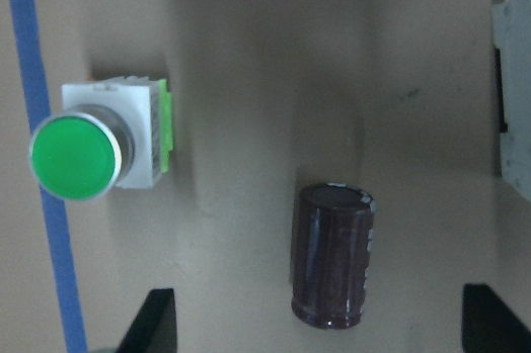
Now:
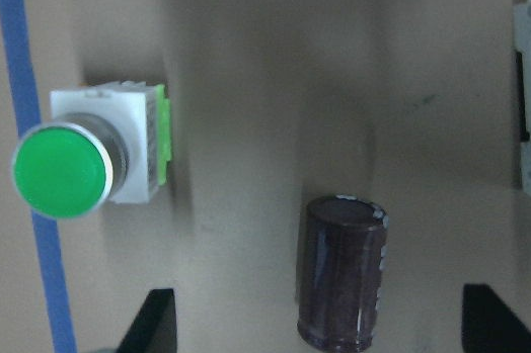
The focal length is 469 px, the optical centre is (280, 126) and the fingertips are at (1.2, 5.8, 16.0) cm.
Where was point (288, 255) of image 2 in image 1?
[283, 239]
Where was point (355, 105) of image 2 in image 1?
[345, 98]
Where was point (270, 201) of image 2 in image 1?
[265, 188]
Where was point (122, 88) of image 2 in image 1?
[127, 82]
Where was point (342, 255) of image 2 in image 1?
[332, 236]
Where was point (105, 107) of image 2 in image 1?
[113, 100]
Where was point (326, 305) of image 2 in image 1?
[318, 284]
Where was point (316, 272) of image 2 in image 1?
[309, 253]
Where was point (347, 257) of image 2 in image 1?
[336, 238]
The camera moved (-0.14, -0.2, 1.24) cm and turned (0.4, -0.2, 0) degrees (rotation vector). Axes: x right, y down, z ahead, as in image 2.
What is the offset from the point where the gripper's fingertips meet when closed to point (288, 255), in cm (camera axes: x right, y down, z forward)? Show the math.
In image 1: (283, 239)
Lens distortion: small
Corrected for the turn = (283, 239) rotated by (-0.4, 0.2, 0) degrees = (285, 242)
Disparity in y = 242 - 255 = -13 px
Pixels from centre = 242 - 126 = 116 px
Depth = (focal length × move down - pixels from centre × move ahead) / disparity = (469 × (-0.2) - 116 × 1.24) / (-13) = (-93.8 - 143.84) / (-13) = -237.64 / (-13) = 18.3 cm
Right of the camera = (x - centre x) × depth / focal length = (288 - 280) × 18.3 / 469 = 0.3 cm
Down from the camera = (y - centre y) × depth / focal length = (255 - 126) × 18.3 / 469 = 5.0 cm
Offset = (right, down, depth) - fingertips = (0.3, 5.0, 18.3) - (1.2, 5.8, 16.0) = (-0.9, -0.8, 2.3) cm
Is that point where the fingertips would close? no
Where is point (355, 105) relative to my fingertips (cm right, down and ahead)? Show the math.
In image 1: (345, 98)
Lens distortion: small
Corrected for the turn = (345, 98) rotated by (-0.4, 0.2, 0) degrees = (347, 101)
Disparity in x = 347 - 355 = -8 px, too small to triangulate
Depth by eye ≈ 17.9 cm
Right of the camera = (x - centre x) × depth / focal length = (355 - 280) × 17.9 / 469 = 2.9 cm
Down from the camera = (y - centre y) × depth / focal length = (105 - 126) × 17.9 / 469 = -0.8 cm
Offset = (right, down, depth) - fingertips = (2.9, -0.8, 17.9) - (1.2, 5.8, 16.0) = (1.7, -6.6, 1.9) cm
Is that point where the fingertips would close? no
